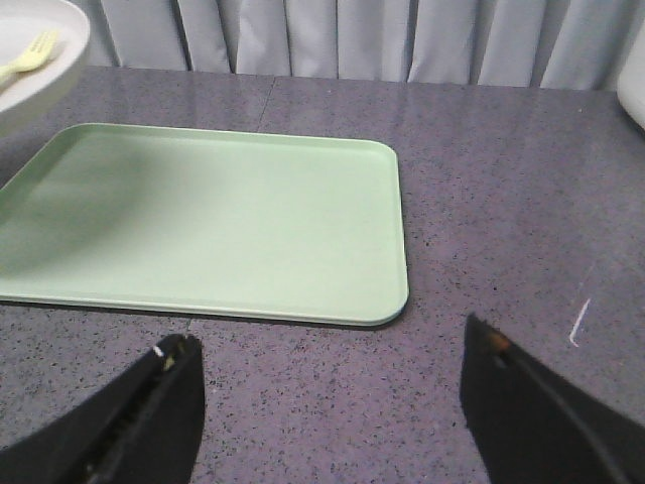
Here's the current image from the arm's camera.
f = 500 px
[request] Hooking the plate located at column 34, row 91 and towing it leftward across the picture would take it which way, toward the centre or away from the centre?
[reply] away from the centre
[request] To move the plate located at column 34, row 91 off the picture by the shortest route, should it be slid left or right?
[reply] left
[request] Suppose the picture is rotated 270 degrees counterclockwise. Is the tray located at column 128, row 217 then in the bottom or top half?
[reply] top
